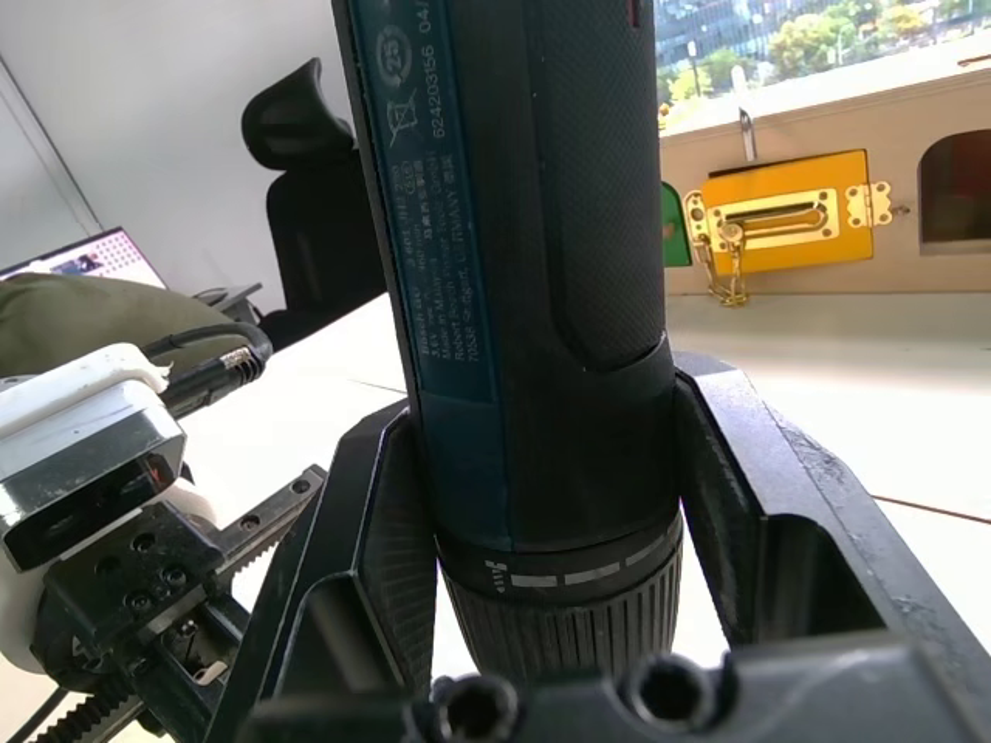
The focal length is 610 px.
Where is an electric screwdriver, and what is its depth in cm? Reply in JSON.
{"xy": [507, 112], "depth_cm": 6.0}
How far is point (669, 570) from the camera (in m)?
0.086
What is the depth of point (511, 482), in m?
0.074
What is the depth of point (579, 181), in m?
0.064
